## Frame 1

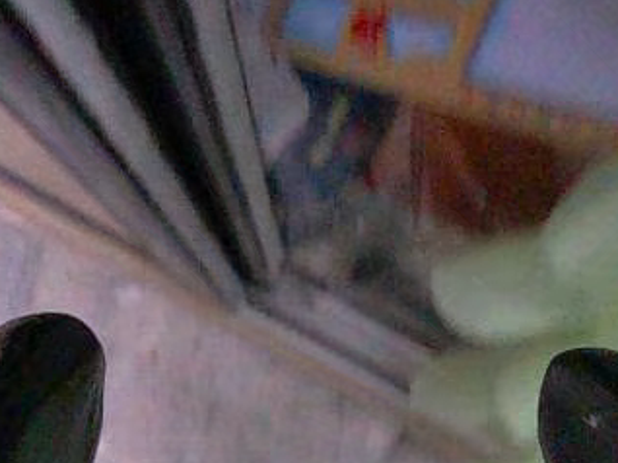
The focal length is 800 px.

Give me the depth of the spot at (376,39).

35.7 centimetres

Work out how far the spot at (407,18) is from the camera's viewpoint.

35.1 centimetres

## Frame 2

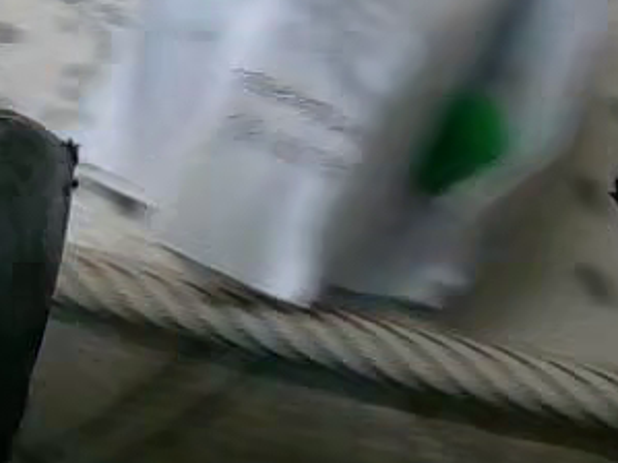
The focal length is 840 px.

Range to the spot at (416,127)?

12.9 centimetres

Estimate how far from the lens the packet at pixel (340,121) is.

12.8 centimetres

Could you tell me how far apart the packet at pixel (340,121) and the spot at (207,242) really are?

2.9 centimetres

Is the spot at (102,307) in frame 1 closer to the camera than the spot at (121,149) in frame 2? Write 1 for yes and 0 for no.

0

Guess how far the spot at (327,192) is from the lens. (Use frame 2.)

12.6 centimetres

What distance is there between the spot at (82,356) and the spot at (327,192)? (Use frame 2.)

5.4 centimetres

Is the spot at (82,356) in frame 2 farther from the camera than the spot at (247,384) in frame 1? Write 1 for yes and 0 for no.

0

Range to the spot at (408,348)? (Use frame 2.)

13.9 centimetres

